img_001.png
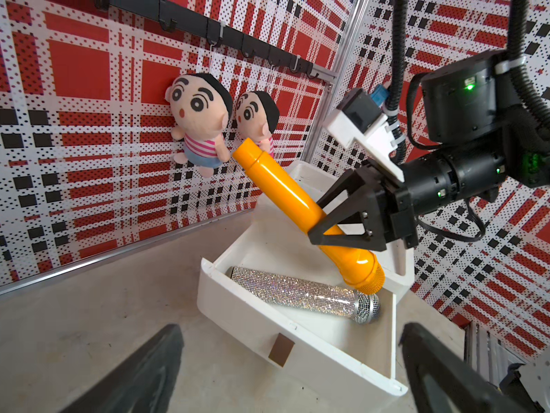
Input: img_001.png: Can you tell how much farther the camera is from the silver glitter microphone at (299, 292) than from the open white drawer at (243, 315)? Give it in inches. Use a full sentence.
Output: How much farther the silver glitter microphone at (299, 292) is than the open white drawer at (243, 315) from the camera: 2.0 inches.
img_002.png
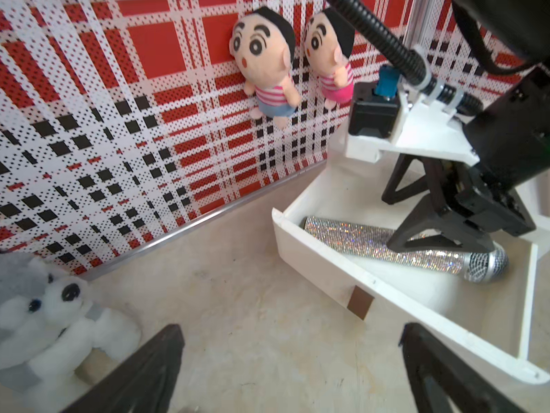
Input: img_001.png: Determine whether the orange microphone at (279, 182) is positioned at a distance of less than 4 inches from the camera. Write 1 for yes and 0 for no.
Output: 0
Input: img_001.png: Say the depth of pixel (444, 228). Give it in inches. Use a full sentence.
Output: Pixel (444, 228) has a depth from the camera of 26.8 inches.
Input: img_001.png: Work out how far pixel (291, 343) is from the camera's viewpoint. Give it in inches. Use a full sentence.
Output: Pixel (291, 343) sits 10.2 inches from the camera.
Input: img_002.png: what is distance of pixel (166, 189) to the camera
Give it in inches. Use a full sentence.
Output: Along the camera's viewing axis, pixel (166, 189) is 21.9 inches out.
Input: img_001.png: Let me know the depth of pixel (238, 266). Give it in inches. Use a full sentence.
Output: The estimated depth of pixel (238, 266) from the camera is 13.4 inches.
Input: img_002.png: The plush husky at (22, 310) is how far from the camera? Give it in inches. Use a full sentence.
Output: From the lens, the plush husky at (22, 310) is about 10.7 inches away.
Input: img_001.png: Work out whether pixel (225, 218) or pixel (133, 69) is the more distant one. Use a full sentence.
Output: Depth comparison of pixel (225, 218) and pixel (133, 69): the farther is pixel (225, 218).
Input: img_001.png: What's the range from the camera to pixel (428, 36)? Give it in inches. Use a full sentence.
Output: Pixel (428, 36) has a depth from the camera of 24.1 inches.
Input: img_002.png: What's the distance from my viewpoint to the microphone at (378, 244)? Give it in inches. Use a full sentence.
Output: Looking through the camera, the microphone at (378, 244) is about 10.9 inches away.
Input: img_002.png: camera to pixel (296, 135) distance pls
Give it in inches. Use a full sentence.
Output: Pixel (296, 135) appears at a camera distance of 26.7 inches.
